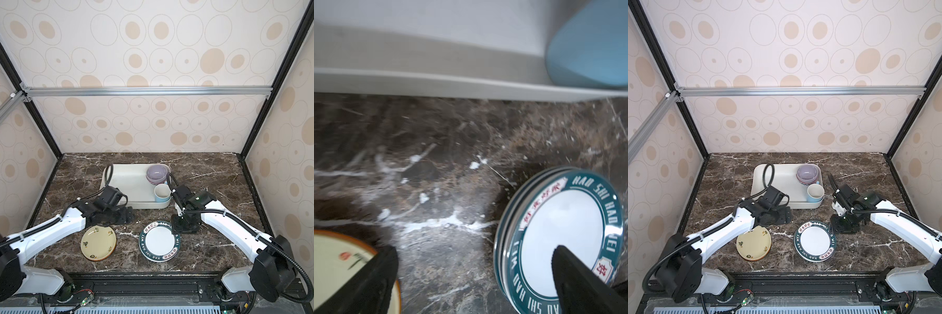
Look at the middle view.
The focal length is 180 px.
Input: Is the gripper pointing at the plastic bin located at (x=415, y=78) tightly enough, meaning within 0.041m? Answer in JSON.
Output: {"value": false}
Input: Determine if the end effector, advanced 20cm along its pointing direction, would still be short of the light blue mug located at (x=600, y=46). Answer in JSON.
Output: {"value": false}
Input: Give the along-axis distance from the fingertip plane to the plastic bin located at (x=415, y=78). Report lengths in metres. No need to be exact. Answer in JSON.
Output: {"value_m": 0.04}
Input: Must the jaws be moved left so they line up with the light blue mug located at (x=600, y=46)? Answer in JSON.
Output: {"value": false}
